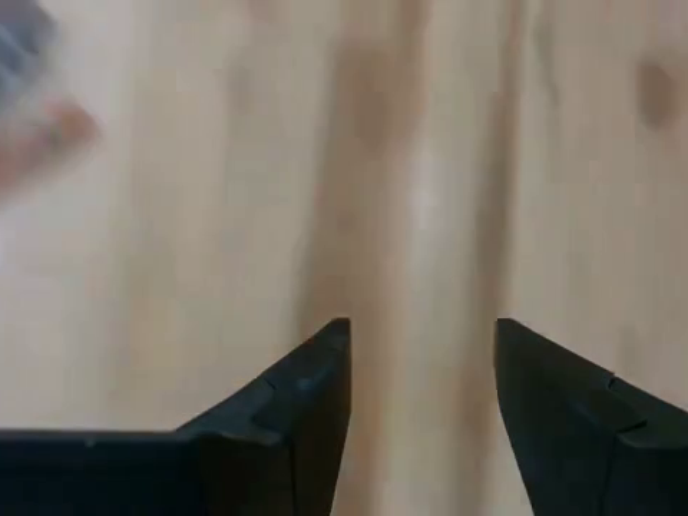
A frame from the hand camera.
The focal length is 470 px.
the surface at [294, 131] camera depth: 20.8 cm
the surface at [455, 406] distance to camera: 18.3 cm
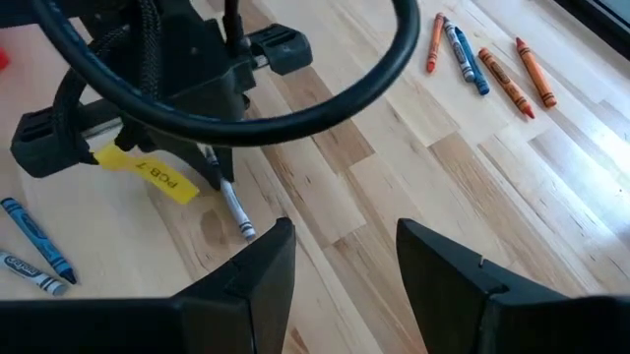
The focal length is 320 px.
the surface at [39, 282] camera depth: 22.1 cm
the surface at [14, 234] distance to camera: 24.0 cm
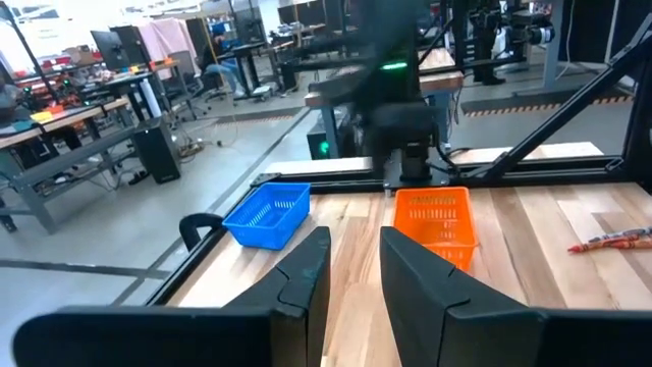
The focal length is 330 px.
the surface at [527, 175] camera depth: 60.0 cm
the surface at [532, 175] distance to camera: 59.7 cm
